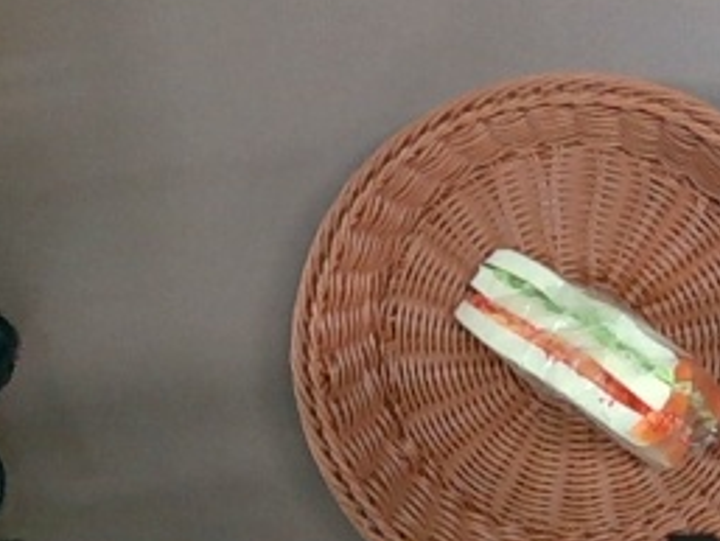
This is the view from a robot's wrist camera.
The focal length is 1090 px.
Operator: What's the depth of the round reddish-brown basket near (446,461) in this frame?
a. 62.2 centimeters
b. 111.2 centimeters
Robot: a
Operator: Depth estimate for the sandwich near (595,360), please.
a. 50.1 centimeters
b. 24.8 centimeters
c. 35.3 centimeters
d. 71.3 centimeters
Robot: a
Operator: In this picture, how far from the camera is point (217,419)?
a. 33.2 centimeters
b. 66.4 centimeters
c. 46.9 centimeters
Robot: b
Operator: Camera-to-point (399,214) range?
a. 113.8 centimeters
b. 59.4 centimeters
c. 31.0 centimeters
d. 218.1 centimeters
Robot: b
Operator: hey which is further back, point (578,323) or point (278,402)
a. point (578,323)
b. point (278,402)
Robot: b
